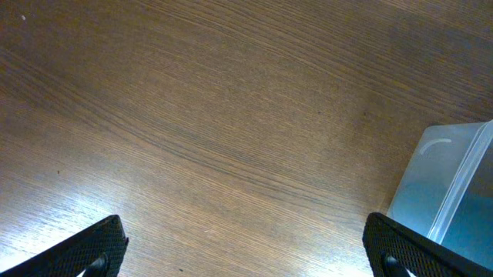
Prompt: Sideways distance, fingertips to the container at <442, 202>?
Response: 16.6 centimetres to the right

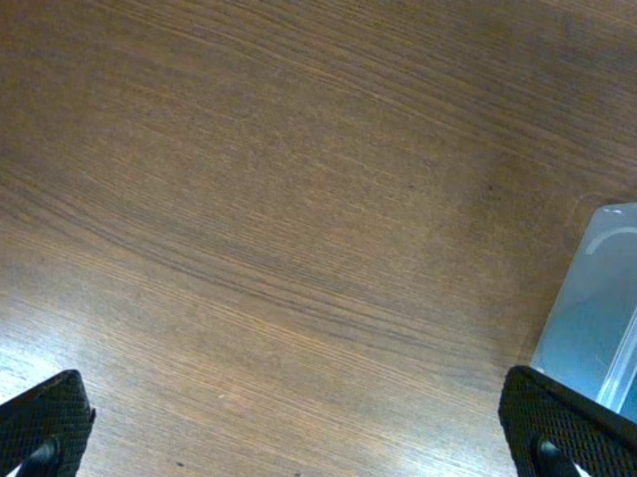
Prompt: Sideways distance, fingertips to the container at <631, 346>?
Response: 15.7 centimetres to the right

